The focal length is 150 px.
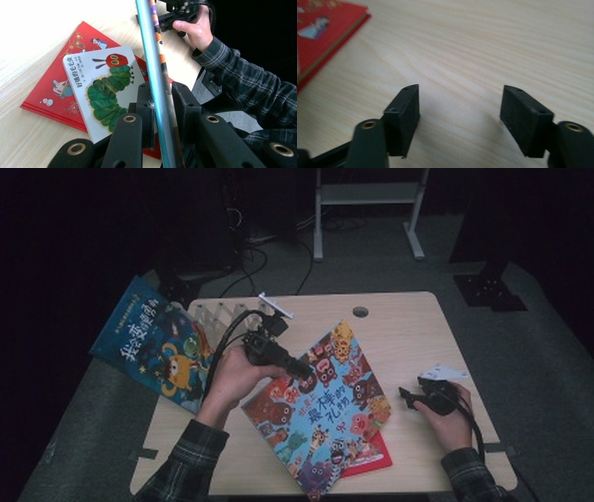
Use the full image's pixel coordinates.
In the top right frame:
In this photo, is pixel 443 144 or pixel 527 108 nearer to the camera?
pixel 527 108

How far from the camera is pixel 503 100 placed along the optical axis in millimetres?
89

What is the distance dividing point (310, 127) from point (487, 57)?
146mm

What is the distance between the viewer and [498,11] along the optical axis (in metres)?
0.187

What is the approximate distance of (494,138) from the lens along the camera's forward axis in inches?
4.09

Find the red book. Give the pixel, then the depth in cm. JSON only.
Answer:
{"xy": [317, 31], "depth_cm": 13.1}

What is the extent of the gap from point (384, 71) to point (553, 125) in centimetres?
11.9

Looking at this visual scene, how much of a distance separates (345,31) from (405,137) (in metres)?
0.123

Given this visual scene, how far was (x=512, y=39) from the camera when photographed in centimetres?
16.1

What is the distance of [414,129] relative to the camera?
0.306 ft

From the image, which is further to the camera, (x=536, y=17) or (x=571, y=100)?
(x=536, y=17)

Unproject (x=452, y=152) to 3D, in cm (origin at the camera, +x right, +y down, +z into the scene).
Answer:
(0.5, 4.4, 9.7)

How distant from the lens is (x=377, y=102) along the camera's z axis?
112 millimetres

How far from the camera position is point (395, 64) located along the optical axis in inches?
5.23

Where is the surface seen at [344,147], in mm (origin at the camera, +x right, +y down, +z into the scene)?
(-41, 26, 62)

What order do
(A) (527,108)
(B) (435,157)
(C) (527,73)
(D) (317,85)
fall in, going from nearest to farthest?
(A) (527,108)
(B) (435,157)
(D) (317,85)
(C) (527,73)

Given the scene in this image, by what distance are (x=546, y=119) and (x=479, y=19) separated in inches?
5.67

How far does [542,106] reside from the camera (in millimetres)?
67
